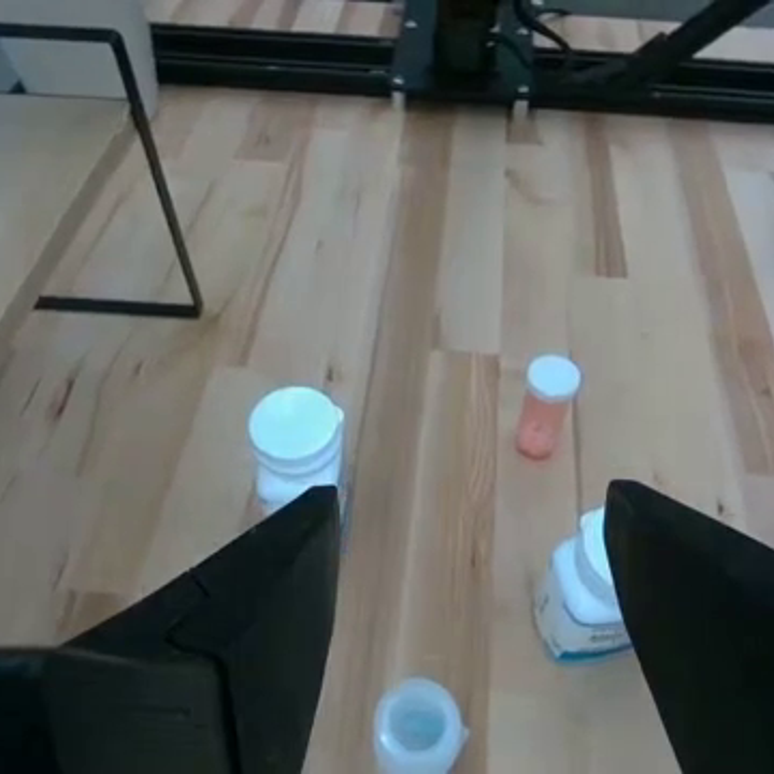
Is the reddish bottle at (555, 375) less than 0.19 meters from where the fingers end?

Nope

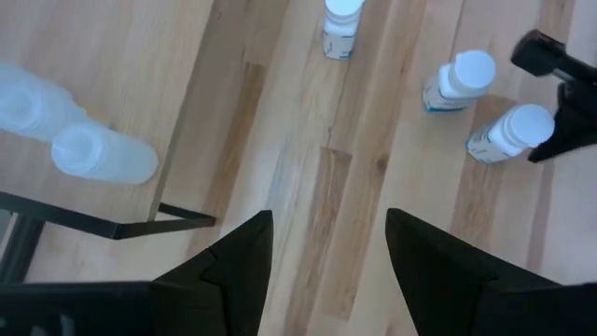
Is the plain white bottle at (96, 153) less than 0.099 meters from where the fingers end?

Nope

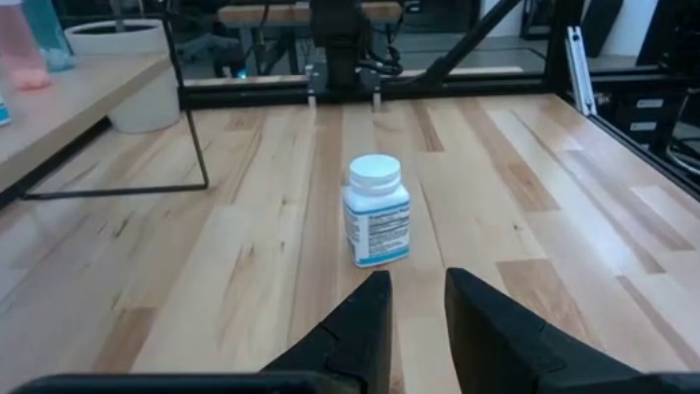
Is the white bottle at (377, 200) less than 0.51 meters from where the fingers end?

Yep

